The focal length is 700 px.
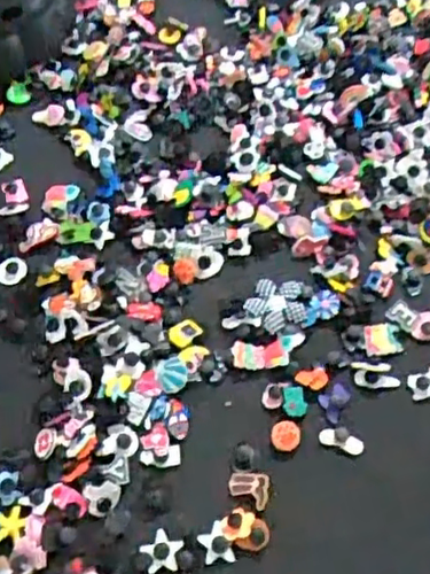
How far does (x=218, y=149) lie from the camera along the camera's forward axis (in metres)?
0.682

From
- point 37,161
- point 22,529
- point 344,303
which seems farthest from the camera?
point 37,161

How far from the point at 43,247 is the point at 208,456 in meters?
0.237

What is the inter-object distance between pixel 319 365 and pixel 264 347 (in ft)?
0.155

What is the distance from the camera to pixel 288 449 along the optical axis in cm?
54.1

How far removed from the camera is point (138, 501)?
52.7cm

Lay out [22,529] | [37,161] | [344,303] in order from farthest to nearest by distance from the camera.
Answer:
[37,161]
[344,303]
[22,529]

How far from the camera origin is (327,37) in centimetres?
74.0

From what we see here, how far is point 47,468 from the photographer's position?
539 millimetres

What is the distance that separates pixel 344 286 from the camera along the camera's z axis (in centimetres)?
60.3

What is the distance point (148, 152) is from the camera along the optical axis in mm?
680

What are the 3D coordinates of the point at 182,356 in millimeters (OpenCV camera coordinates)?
(-26, 56, 575)

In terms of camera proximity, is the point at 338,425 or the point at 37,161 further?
the point at 37,161

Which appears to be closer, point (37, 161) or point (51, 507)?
point (51, 507)

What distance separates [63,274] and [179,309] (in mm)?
106

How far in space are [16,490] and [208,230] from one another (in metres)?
0.263

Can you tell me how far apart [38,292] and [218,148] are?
21.9 cm

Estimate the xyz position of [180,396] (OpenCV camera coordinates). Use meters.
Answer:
(-0.027, 0.086, 0.561)

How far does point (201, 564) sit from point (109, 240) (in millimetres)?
282

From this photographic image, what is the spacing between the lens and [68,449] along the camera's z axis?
0.540 m

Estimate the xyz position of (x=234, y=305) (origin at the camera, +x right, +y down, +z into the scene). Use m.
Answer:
(0.017, 0.016, 0.595)

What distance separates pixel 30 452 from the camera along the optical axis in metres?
0.545

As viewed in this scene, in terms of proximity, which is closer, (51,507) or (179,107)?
(51,507)
